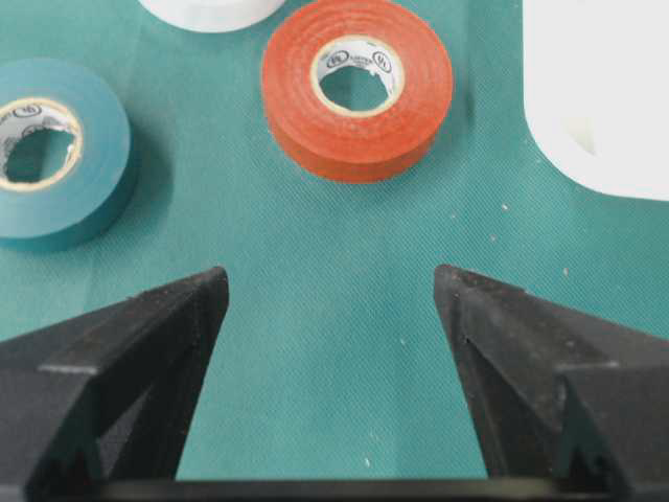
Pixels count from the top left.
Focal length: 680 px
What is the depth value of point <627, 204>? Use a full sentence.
The camera depth at point <627, 204> is 10.8 inches.
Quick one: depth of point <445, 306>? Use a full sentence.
In camera coordinates, point <445, 306> has a depth of 6.0 inches.
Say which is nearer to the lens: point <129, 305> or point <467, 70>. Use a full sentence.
Of point <467, 70> and point <129, 305>, the one nearer the lens is point <129, 305>.
